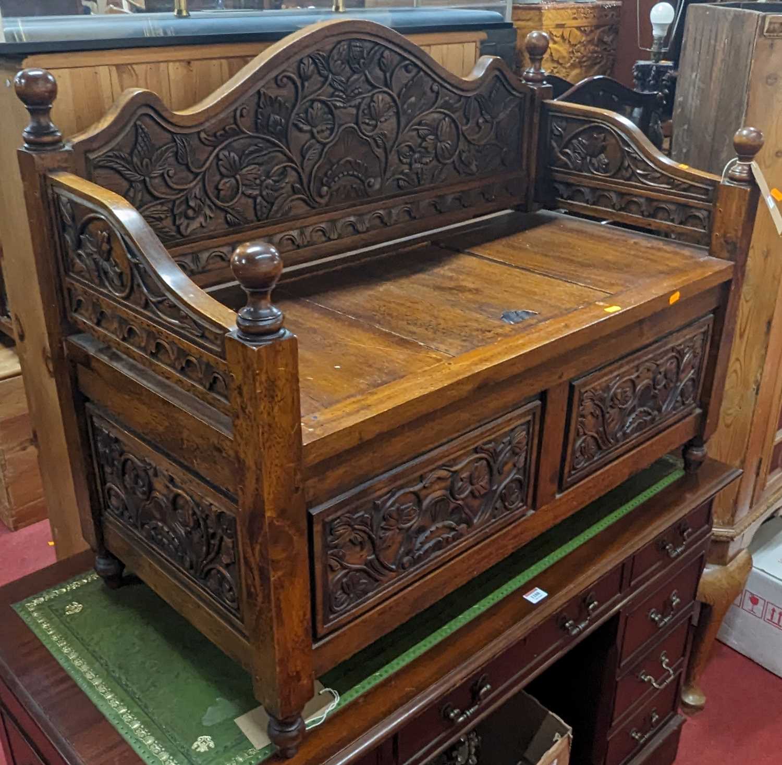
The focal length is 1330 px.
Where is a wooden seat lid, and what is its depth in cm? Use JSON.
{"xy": [474, 297], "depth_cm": 219.3}
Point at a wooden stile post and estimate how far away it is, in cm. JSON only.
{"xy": [272, 500], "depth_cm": 169.1}
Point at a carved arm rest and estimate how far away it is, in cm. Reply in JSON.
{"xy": [135, 289], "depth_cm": 179.9}
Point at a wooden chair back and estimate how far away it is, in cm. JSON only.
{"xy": [319, 148], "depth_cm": 225.2}
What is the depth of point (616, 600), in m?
2.40
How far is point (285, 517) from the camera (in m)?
1.72
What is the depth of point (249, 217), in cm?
218.7
